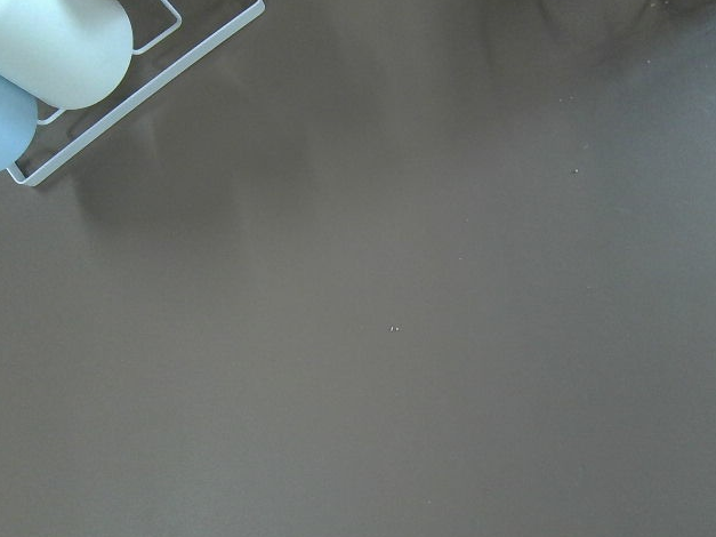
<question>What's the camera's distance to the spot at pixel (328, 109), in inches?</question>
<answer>~15.5 in</answer>
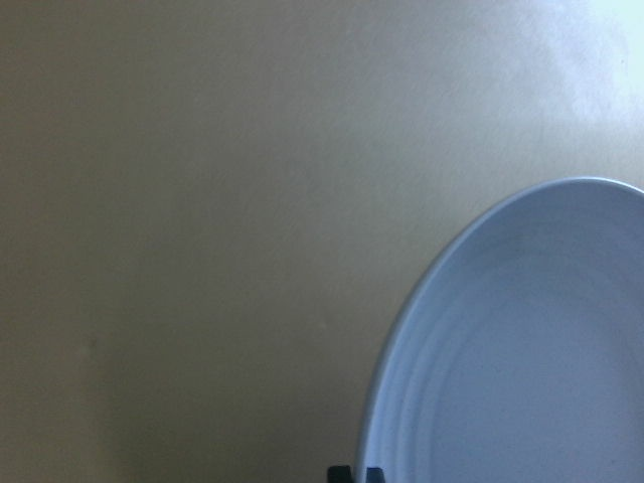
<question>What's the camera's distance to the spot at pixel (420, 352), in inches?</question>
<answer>~6.9 in</answer>
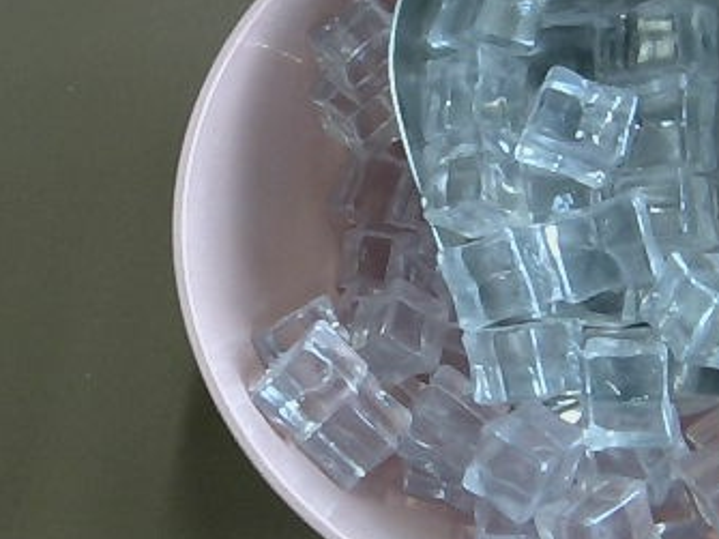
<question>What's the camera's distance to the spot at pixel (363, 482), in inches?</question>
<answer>~11.2 in</answer>
